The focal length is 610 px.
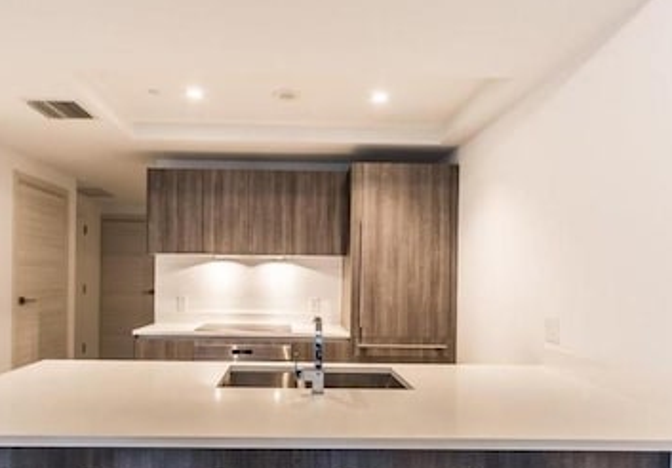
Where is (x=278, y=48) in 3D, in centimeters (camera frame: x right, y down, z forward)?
(-24, -76, 258)

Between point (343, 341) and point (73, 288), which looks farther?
point (73, 288)

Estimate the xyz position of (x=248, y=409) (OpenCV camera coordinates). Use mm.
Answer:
(-273, 554, 1892)

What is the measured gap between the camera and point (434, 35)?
7.98 ft

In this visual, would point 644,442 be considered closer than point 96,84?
Yes

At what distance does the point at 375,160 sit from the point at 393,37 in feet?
8.53

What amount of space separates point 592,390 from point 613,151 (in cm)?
92

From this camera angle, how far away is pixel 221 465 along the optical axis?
6.37 ft

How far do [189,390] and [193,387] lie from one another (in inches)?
2.8

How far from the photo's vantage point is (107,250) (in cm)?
783

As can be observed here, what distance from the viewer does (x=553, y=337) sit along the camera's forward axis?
2824 millimetres

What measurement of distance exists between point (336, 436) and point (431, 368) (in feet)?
4.16

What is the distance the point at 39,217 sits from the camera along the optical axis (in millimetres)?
5475

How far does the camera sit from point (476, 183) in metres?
4.12

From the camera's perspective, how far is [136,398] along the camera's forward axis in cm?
202

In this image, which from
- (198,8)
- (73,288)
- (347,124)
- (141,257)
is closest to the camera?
(198,8)

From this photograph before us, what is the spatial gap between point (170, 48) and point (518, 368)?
210cm

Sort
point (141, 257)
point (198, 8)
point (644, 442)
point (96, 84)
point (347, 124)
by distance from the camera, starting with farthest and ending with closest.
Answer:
point (141, 257), point (347, 124), point (96, 84), point (198, 8), point (644, 442)

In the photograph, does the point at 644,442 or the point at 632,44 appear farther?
the point at 632,44

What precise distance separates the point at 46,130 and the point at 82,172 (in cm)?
177

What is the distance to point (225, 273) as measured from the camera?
544 cm

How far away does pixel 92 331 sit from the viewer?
7384mm

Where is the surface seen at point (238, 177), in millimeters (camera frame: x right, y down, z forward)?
(-776, -441, 4950)
